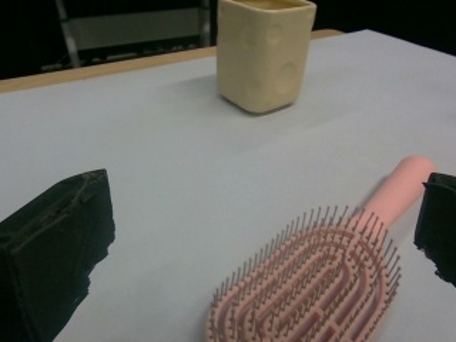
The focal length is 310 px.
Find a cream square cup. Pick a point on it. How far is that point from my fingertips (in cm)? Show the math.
Where the fingertips would meet: at (261, 191), depth ≈ 11.4 cm
Cream square cup: at (265, 26), depth ≈ 28.8 cm
Ahead = object depth - fingertip depth = 28.8 - 11.4 = 17.4 cm
Right of the fingertips ≈ 1.9 cm
Down from the fingertips ≈ -14.3 cm
Total distance = √(ahead² + right² + down²) = √(17.4² + 1.9² + (-14.3)²) = 22.6 cm
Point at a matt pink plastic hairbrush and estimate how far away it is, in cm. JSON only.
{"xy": [309, 291], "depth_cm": 16.7}
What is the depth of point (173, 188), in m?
0.250
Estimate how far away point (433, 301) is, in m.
0.187
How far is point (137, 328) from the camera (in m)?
0.165
